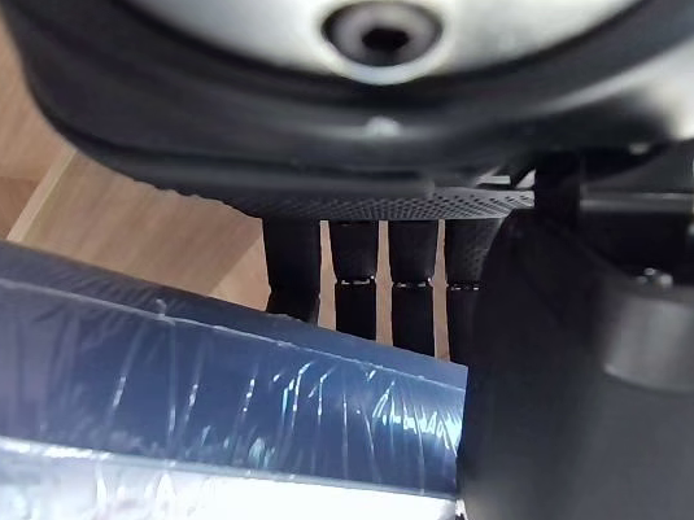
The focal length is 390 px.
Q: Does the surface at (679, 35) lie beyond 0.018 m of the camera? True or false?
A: True.
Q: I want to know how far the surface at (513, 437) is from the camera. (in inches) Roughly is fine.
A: 2 in.
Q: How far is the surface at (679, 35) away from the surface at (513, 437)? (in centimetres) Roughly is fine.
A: 6 cm.
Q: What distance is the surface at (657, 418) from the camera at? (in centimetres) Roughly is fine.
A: 4 cm.
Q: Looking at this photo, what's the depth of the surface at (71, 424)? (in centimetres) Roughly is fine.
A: 7 cm.
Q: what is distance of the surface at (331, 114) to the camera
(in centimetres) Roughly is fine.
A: 5 cm.
